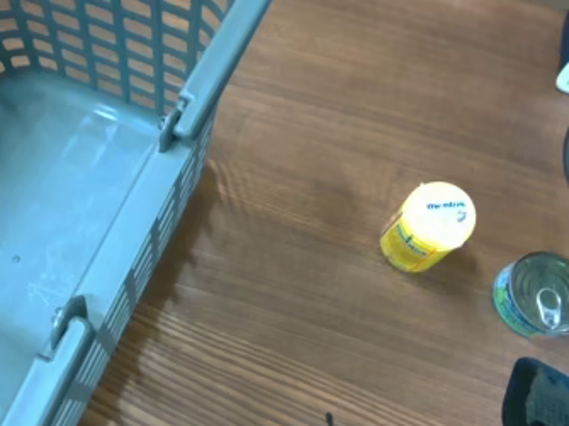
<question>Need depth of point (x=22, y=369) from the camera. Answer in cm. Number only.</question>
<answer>43</answer>
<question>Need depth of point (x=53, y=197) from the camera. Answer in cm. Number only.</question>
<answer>48</answer>
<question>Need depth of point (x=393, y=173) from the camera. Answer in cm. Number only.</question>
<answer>57</answer>
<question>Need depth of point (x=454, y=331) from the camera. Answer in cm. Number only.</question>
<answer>52</answer>
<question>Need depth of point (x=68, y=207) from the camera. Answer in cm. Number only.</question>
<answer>48</answer>
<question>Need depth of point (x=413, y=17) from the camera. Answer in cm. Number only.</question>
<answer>66</answer>
